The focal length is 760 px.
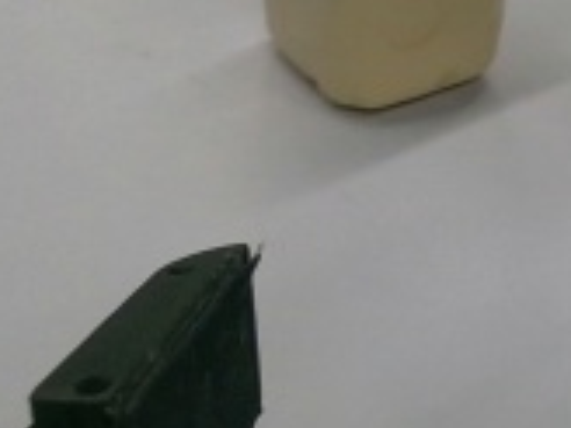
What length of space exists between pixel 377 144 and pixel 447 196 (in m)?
0.039

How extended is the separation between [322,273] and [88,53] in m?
0.163

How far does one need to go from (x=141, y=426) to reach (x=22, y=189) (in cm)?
22.9

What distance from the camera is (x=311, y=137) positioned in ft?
0.981

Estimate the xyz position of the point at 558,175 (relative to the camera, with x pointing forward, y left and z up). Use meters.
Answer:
(0.276, -0.104, 0.015)

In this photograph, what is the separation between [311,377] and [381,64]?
12.8cm

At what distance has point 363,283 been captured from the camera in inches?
9.51

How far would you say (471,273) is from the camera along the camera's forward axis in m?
0.242

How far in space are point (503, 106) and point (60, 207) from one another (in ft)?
0.572

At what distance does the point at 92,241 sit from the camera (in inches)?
10.36

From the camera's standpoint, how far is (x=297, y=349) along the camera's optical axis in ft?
0.736

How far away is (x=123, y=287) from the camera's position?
247 millimetres

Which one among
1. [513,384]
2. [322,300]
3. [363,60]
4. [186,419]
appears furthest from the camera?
[363,60]

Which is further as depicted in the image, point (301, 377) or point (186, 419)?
point (301, 377)

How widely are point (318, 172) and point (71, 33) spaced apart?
144 mm

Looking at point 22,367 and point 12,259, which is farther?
point 12,259

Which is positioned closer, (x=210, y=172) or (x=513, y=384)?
(x=513, y=384)

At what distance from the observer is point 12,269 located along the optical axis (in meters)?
0.255

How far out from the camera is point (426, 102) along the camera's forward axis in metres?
0.313

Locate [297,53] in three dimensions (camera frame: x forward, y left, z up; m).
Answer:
(0.313, -0.006, 0.064)

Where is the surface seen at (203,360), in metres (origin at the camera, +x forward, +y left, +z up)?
(0.084, 0.008, -0.016)

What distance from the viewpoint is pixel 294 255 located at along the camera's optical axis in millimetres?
252

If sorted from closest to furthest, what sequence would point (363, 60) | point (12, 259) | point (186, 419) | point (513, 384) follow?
point (186, 419) < point (513, 384) < point (12, 259) < point (363, 60)
